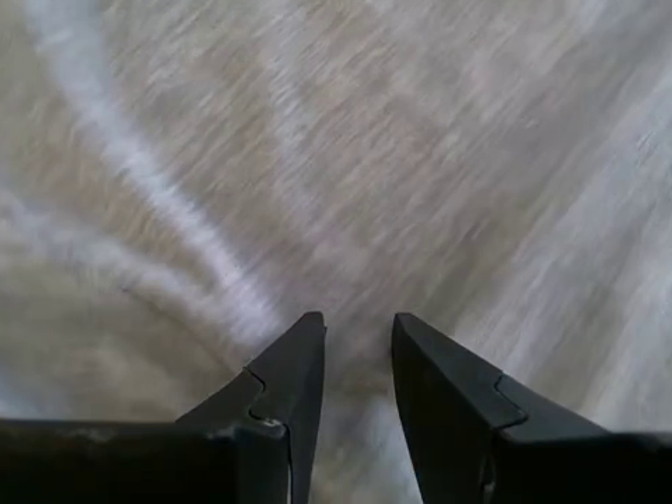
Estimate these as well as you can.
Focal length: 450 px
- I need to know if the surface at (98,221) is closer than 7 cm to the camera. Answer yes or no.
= no
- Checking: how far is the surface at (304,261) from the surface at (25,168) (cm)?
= 7.7
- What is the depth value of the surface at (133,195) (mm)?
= 118
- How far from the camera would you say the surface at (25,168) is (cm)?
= 11.2
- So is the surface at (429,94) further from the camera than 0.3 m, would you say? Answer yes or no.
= no
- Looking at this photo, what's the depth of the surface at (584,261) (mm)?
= 131
